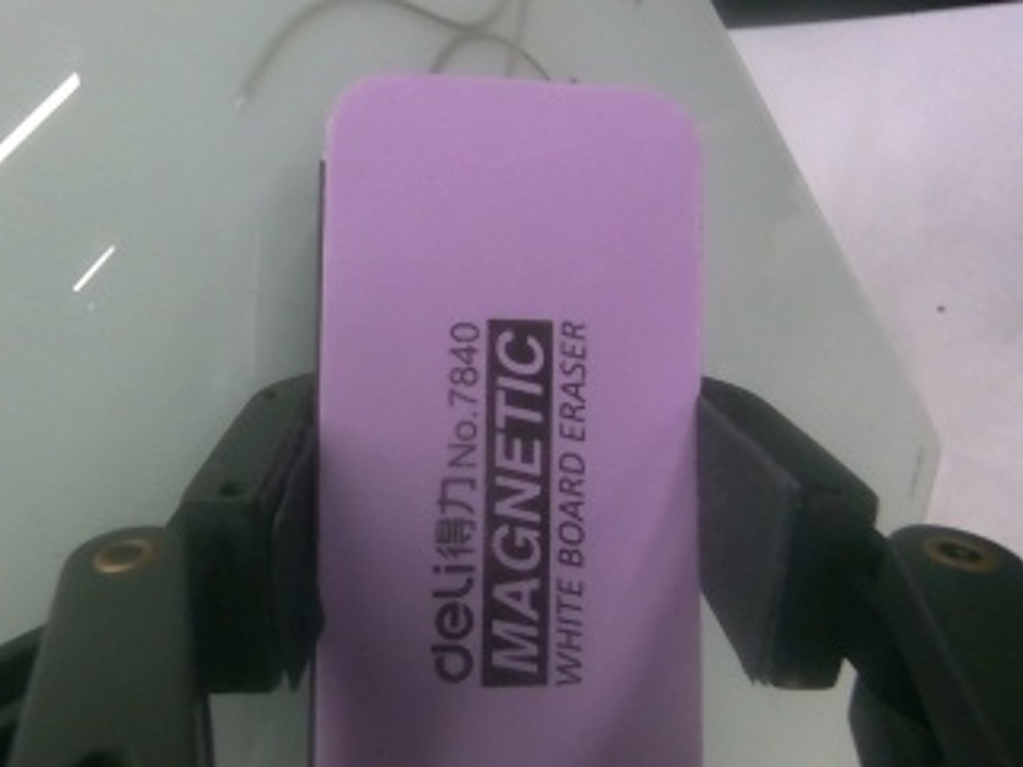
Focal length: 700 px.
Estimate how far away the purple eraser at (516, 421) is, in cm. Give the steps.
Physical size ≈ 4.4 cm
Endpoints: (321, 421), (692, 421)
Size in the image = 692 − 321 = 371 px
Depth = focal length × physical size ÷ size in the image = 700 × 4.4 ÷ 371 = 8.3 cm
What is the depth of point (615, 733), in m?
0.079
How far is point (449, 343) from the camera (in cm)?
8.0
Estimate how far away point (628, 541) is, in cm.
8.0
